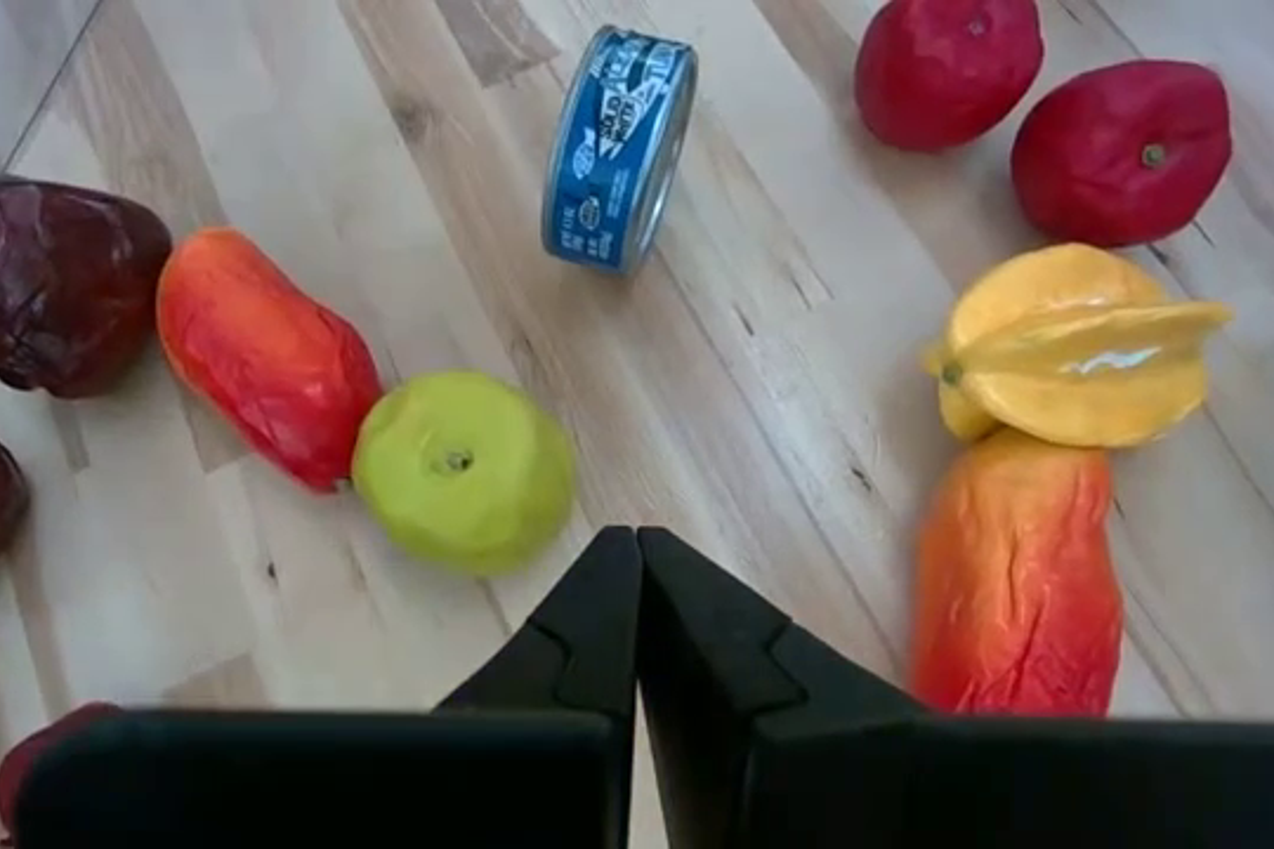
**Question:** Is the green apple at x=463, y=479 thinner than 3 centimeters in width?
**Answer:** no

**Question:** Hey, how would you shift the green apple at x=463, y=479 so it ends up where the can at x=621, y=130 is? Use the camera's left/right, up/down and forward/back.
**Answer:** right by 5.1 centimeters / up by 11.5 centimeters / forward by 1.4 centimeters

